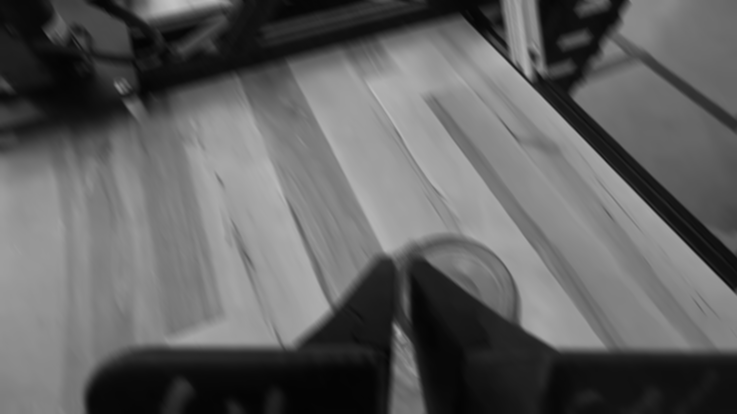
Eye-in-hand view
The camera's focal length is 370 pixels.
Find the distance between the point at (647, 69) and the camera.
It's about 156.4 centimeters away.
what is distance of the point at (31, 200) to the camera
Depth: 24.9 centimeters.
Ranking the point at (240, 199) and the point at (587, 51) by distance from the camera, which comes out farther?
Farther: the point at (587, 51)
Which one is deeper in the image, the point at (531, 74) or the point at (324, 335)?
That's the point at (531, 74).
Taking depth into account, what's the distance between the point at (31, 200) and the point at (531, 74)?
39.0 centimeters
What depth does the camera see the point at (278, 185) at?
That's 25.9 centimeters.
